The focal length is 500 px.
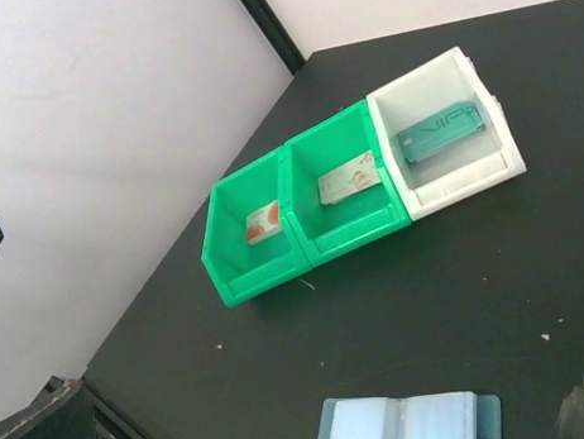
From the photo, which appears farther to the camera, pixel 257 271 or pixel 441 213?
pixel 257 271

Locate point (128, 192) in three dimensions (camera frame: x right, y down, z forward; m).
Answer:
(-0.269, -0.043, 0.829)

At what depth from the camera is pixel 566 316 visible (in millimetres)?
380

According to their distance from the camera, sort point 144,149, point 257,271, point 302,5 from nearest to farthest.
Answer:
point 257,271 → point 144,149 → point 302,5

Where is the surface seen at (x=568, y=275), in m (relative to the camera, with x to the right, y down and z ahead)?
(0.232, 0.047, 0.401)

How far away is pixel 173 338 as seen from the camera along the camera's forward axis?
0.657 m

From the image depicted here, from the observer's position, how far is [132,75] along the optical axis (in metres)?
0.815

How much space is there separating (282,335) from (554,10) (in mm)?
543

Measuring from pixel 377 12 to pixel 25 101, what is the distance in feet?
1.842

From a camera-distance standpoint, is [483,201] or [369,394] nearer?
[369,394]

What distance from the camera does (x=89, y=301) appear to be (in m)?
0.801

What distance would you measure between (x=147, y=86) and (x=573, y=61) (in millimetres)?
627

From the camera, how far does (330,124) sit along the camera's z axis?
624 millimetres

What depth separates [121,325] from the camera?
753 millimetres

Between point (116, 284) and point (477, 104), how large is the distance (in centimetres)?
61.7

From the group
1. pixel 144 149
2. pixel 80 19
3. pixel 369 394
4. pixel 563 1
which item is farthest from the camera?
pixel 144 149

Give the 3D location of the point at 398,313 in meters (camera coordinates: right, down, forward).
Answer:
(0.105, 0.092, 0.476)

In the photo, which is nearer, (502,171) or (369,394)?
(369,394)

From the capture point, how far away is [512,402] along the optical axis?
36.2 centimetres

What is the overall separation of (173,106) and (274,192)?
0.978 ft

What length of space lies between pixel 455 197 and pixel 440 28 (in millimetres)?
402

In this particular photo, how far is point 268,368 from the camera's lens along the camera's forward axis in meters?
0.527

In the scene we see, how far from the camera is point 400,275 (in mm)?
505
